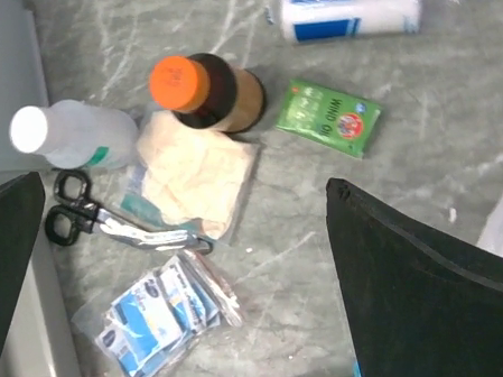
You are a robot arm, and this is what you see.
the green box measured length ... 0.056 m
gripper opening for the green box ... 0.033 m
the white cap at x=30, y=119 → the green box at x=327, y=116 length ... 0.181 m
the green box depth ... 0.299 m
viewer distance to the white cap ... 0.294 m
